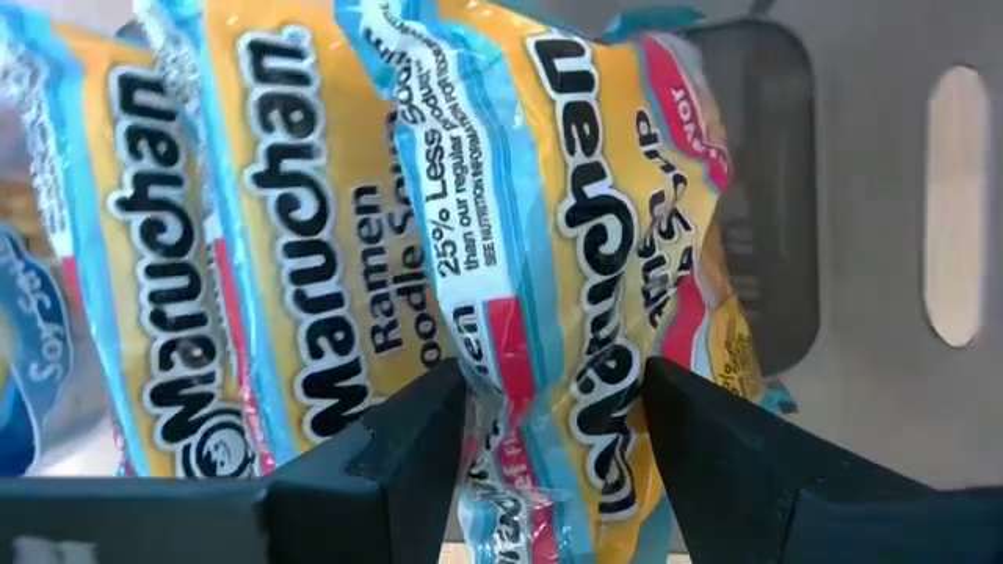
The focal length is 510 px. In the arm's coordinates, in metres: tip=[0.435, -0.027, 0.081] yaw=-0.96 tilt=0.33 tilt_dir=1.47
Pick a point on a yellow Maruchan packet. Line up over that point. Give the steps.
Yellow Maruchan packet: pixel (588, 268)
Where the gripper would land: (552, 375)
Offset right in the picture: about 0.009 m
Offset up in the picture: about 0.025 m
Picture right, in the arm's axes = (cos(yaw), sin(yaw)) = (cos(-0.96), sin(-0.96)) = (0.574, -0.819)
Picture up, in the arm's axes = (-sin(yaw), cos(yaw)) = (0.819, 0.574)
Move = offset right * picture right + offset up * picture up = 0.009 * (0.574, -0.819) + 0.025 * (0.819, 0.574) = (0.026, 0.007) m
Goal = tip + move = (0.435, -0.027) + (0.026, 0.007) = (0.461, -0.020) m
Length of the move = sqrt(0.026^2 + 0.007^2) = 0.027 m
Lined up before the move (within 0.02 m)? 0.027 >= 0.02, so no
